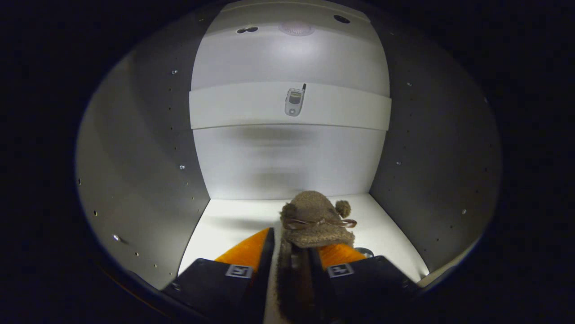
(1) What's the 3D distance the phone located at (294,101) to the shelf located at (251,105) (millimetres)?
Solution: 62 mm
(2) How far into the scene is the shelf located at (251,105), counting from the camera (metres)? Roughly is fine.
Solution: 0.19 m
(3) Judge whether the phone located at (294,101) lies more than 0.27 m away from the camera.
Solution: No
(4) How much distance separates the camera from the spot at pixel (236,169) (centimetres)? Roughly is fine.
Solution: 23 cm
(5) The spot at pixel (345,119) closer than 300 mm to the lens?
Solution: Yes
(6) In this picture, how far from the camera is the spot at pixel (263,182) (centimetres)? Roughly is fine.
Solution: 25 cm
